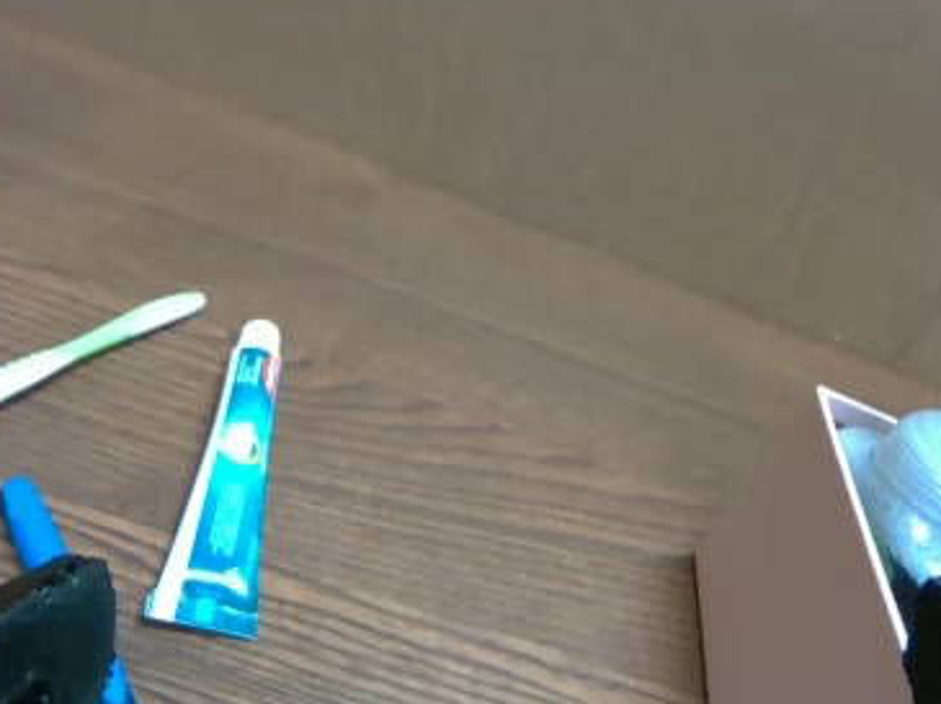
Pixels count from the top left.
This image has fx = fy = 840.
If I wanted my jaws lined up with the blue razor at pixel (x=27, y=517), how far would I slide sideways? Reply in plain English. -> 5.7 inches left or so.
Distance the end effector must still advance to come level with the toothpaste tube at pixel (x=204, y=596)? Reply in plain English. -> 4.8 inches.
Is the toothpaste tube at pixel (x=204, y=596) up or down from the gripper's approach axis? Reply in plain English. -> Move the gripper down.
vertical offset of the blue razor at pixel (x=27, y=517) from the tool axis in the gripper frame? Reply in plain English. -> The gripper should go 3.8 inches down.
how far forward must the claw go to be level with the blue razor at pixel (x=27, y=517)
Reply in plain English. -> 5.1 inches or so.
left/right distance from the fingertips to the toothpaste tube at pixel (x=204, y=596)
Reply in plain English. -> Maybe 3.7 inches left.
